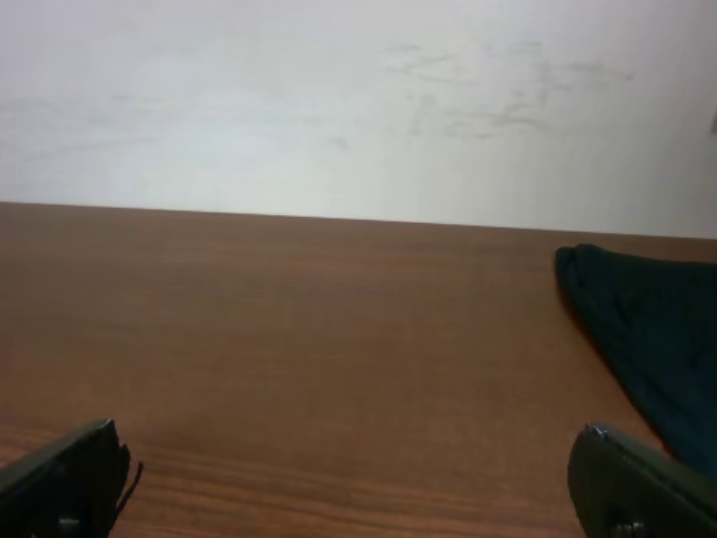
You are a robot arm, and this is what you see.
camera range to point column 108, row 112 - 0.60m
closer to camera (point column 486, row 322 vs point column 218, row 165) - point column 486, row 322
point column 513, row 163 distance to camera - 0.57m
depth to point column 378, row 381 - 0.37m
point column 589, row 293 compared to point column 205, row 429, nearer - point column 205, row 429
